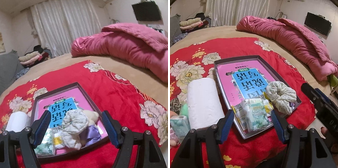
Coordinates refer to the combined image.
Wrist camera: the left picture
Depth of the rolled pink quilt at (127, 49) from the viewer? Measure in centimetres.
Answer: Around 50.7 cm.
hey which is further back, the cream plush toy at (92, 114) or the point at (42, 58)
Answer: The point at (42, 58).
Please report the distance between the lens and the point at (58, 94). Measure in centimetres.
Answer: Around 40.2 cm.
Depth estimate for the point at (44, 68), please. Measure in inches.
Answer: Around 40.0 in.
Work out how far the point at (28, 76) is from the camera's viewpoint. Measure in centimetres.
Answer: Around 95.2 cm.
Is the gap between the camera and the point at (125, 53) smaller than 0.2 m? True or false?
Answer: False.
